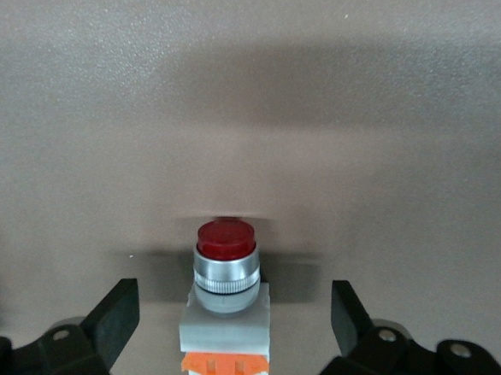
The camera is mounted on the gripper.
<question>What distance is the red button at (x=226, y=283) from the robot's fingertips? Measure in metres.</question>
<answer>0.04 m</answer>
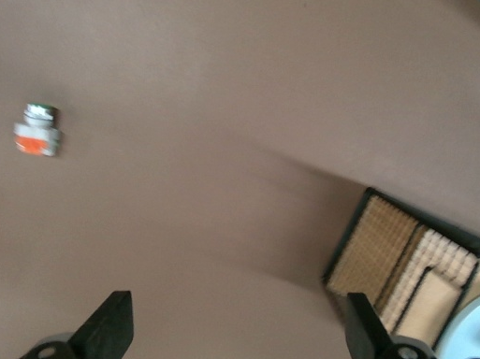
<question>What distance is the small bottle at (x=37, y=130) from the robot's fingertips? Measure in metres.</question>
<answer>0.42 m</answer>
